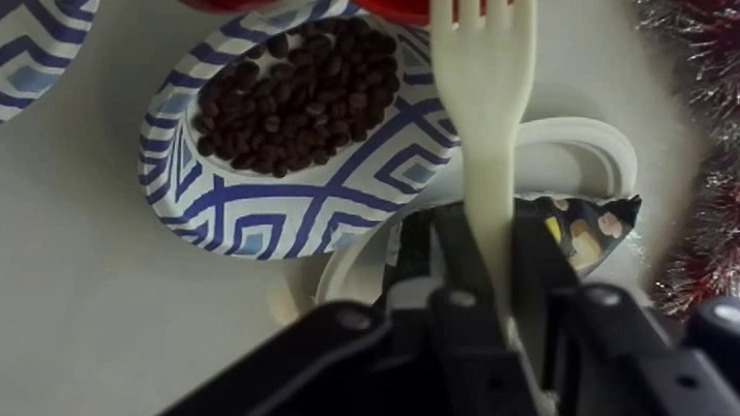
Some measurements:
The camera's distance to the point at 683,171 comes out to 543 mm.
The point at 683,171 lies at a distance from the point at 275,352 of about 495 mm.
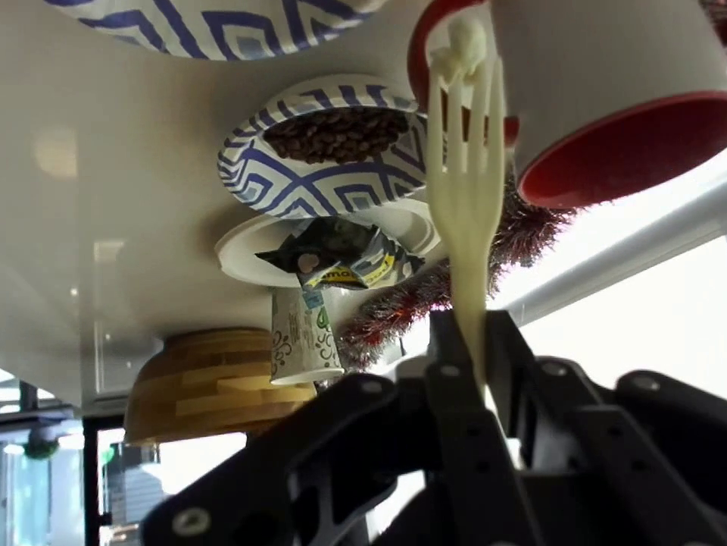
The camera's distance to the plate located at 241,252 comes out to 504 mm.
The pale fork located at 467,200 lies at a distance from the plate located at 241,252 of about 361 mm.
